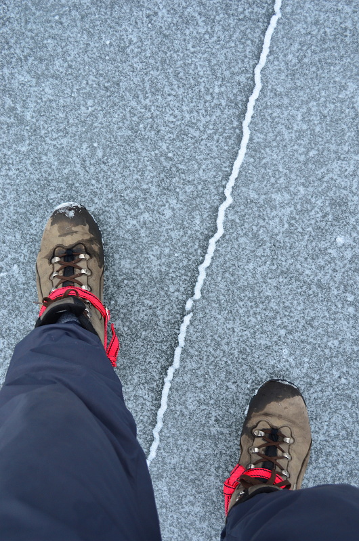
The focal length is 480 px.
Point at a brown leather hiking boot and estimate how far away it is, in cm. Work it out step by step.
Location: (71, 266)
Opposite edges: (68, 203), (85, 327)
Apparent size = √((85 − 68)² + (327 − 203)²) = 125 px
Real size ≈ 20.8 cm
Depth = focal length × real size / apparent size = 480 × 20.8 / 125 = 79.9 cm
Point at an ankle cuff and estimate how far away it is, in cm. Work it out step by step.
Location: (64, 308)
Opposite edges: (43, 312), (84, 314)
Apparent size = √((84 − 43)² + (314 − 312)²) = 41 px
Real size ≈ 6.1 cm
Depth = focal length × real size / apparent size = 480 × 6.1 / 41 = 71.4 cm
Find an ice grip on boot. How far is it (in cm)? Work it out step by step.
Location: (100, 308)
Opposite edges: (64, 287), (119, 348)
Apparent size = √((119 − 64)² + (348 − 287)²) = 82 px
Real size ≈ 13.1 cm
Depth = focal length × real size / apparent size = 480 × 13.1 / 82 = 76.7 cm
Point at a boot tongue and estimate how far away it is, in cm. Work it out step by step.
Location: (271, 449)
Opposite edges: (267, 468), (275, 428)
Apparent size = √((275 − 267)² + (468 − 428)²) = 41 px
Real size ≈ 6.7 cm
Depth = focal length × real size / apparent size = 480 × 6.7 / 41 = 78.4 cm
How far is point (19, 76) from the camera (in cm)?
81.4
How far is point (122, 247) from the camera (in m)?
0.81
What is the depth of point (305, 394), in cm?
79.1
